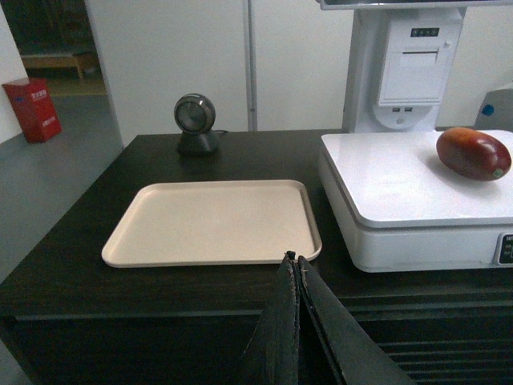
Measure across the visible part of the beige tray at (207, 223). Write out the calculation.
True span ≈ 30.2 cm
Endpoints: (117, 226), (314, 220)
Apparent span = √((314 - 117)² + (226 - 220)²) = 197 px
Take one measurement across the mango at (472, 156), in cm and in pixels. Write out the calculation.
True span ≈ 6.2 cm
Endpoints: (466, 176), (481, 132)
Apparent span = √((481 - 466)² + (176 - 132)²) = 46 px
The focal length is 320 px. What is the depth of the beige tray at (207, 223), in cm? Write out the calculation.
Distance from the camera = focal length × true span / apparent span = 320 × 30.2 / 197 = 49.1 cm
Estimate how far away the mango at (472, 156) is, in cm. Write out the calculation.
Distance from the camera = focal length × true span / apparent span = 320 × 6.2 / 46 = 43.1 cm
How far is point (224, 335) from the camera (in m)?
0.395
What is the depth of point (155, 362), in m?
0.421
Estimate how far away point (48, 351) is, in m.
0.416
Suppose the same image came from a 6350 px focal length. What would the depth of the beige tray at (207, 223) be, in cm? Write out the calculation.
Distance from the camera = focal length × true span / apparent span = 6350 × 30.2 / 197 = 973.5 cm
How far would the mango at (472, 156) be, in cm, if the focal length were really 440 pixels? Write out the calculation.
Distance from the camera = focal length × true span / apparent span = 440 × 6.2 / 46 = 59.3 cm
